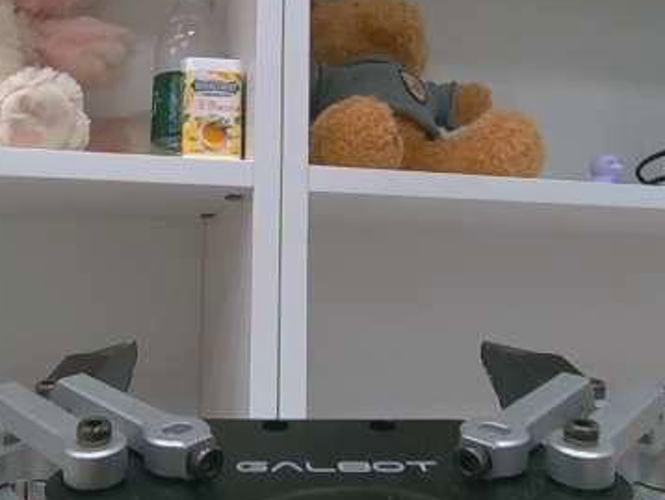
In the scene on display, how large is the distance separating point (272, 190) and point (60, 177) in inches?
5.43

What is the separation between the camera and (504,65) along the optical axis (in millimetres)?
833

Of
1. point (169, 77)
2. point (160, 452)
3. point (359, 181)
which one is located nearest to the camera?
point (160, 452)

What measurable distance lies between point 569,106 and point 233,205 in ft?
1.575

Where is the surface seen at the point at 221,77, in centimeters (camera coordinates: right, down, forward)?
(-8.0, -12.5, 51.4)

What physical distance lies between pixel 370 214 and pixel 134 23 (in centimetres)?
30.8

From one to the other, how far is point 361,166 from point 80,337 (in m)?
0.325

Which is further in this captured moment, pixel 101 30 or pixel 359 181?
pixel 101 30

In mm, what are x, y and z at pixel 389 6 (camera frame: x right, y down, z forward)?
(52, -226, 662)

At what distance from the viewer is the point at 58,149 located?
47.8 cm

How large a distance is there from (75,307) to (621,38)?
699mm

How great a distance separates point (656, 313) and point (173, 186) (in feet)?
2.036

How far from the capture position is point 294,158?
1.623ft

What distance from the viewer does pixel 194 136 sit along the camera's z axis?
1.665 feet

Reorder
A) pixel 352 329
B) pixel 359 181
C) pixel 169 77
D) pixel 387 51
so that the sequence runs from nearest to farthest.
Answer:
pixel 359 181
pixel 169 77
pixel 387 51
pixel 352 329

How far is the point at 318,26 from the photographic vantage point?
0.688 m

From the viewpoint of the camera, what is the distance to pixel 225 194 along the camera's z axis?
0.516m

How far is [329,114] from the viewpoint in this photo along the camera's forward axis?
53.3cm

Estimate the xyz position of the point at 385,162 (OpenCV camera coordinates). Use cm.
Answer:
(3.8, -6.4, 53.3)

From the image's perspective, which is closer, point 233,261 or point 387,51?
point 233,261

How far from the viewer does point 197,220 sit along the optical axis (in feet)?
2.303

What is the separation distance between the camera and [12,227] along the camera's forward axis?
0.654 metres

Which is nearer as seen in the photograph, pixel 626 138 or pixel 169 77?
pixel 169 77
